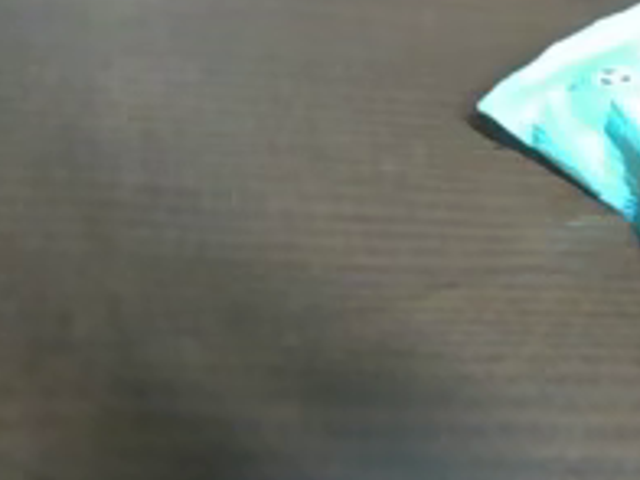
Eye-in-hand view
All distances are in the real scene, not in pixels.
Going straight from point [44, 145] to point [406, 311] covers 9.3 centimeters.
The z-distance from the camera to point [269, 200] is 25.4 centimeters.
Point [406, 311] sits 24.0 centimeters from the camera.
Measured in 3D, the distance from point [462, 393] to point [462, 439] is 1.1 centimeters.
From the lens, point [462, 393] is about 22.9 centimeters away.
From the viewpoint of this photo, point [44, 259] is 23.9 centimeters away.
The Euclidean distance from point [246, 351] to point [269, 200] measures 4.1 centimeters.
